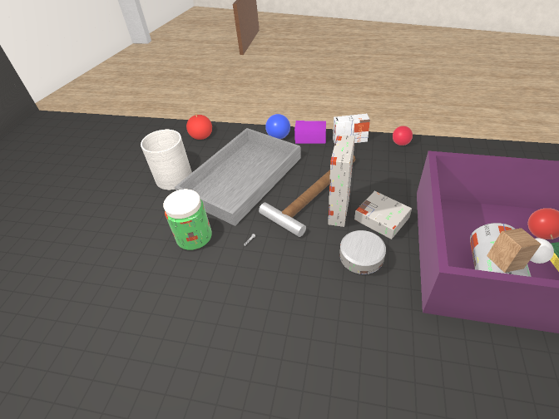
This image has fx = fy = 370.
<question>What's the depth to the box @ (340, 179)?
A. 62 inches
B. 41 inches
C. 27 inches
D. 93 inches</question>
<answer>C.</answer>
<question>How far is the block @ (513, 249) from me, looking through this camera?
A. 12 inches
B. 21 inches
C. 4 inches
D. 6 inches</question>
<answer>B.</answer>
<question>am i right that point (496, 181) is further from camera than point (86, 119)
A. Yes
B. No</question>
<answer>B.</answer>
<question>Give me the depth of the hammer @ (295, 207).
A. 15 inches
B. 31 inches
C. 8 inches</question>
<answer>B.</answer>
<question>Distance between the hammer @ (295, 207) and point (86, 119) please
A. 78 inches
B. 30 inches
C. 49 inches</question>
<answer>B.</answer>
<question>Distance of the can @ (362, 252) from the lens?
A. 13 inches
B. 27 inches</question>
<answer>B.</answer>
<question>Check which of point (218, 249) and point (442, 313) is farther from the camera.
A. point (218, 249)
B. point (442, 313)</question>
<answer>A.</answer>
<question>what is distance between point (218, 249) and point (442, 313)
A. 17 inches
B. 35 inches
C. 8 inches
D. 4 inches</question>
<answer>A.</answer>
